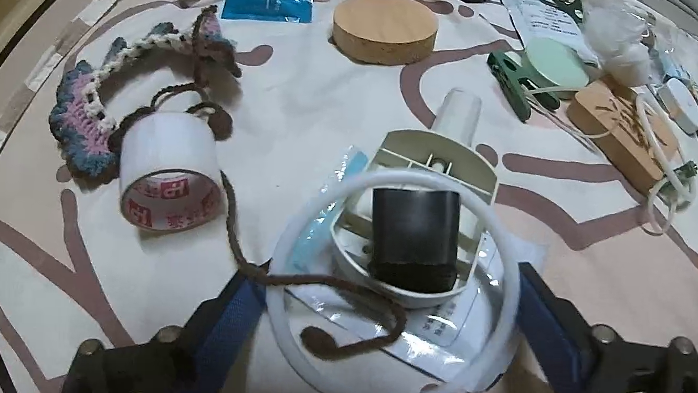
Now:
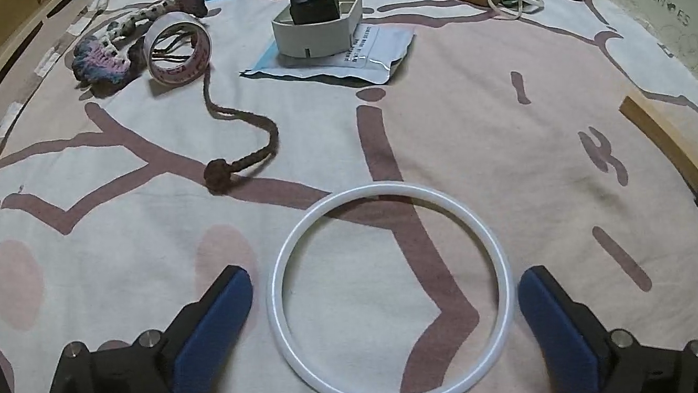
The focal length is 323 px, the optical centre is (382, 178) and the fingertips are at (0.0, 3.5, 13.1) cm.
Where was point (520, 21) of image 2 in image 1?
[669, 237]
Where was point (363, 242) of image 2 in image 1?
out of view
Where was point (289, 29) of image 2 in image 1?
[360, 274]
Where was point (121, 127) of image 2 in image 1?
[96, 281]
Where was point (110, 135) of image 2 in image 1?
[83, 289]
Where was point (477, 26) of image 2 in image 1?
[624, 253]
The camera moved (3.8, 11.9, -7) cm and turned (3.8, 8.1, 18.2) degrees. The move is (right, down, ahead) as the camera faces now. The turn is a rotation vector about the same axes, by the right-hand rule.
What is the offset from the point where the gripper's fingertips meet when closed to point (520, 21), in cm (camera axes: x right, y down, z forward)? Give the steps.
In image 1: (669, 237)
Lens distortion: too large to triangulate
Depth ~ 22.1 cm
Right of the camera ~ 11.1 cm
Down from the camera ~ -12.7 cm
From the fingertips = (right, down, depth) - fingertips = (11.1, -12.7, 22.1) - (0.0, 3.5, 13.1) = (11.1, -16.2, 9.0) cm
Would the fingertips close on that exact spot? no
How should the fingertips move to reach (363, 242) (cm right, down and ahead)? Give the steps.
In image 1: out of view, so can't triangulate
Depth ~ 11.2 cm
Right of the camera = (x - centre x) * depth / focal length = (363 - 382) * 11.2 / 323 = -0.7 cm
Down from the camera = (y - centre y) * depth / focal length = (242 - 178) * 11.2 / 323 = 2.2 cm
From the fingertips = (right, down, depth) - fingertips = (-0.7, 2.2, 11.2) - (0.0, 3.5, 13.1) = (-0.7, -1.3, -1.9) cm
Would the fingertips close on that exact spot? maybe
